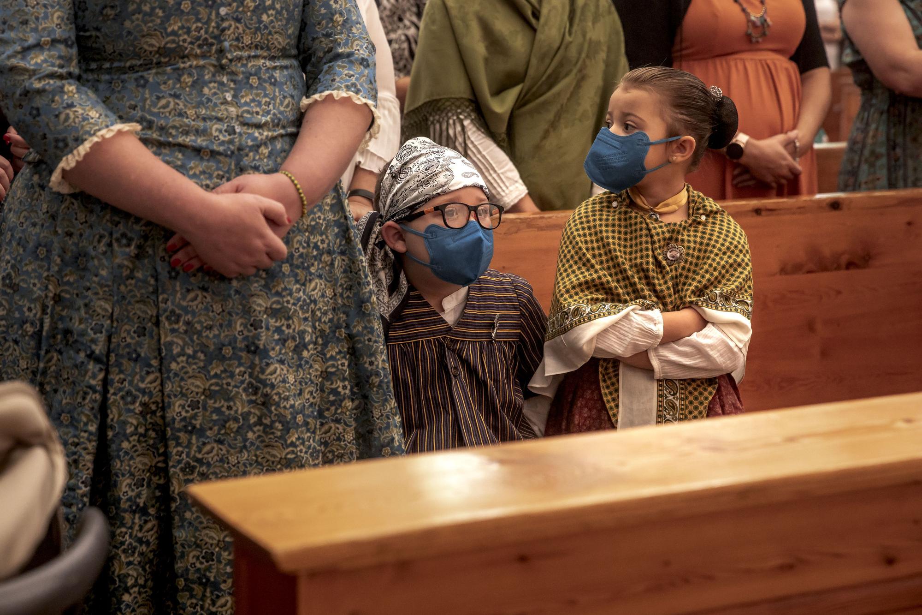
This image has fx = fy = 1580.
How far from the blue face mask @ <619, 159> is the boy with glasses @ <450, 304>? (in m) 0.3
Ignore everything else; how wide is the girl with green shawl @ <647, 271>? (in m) 0.3
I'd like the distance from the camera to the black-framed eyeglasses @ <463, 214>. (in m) 2.2
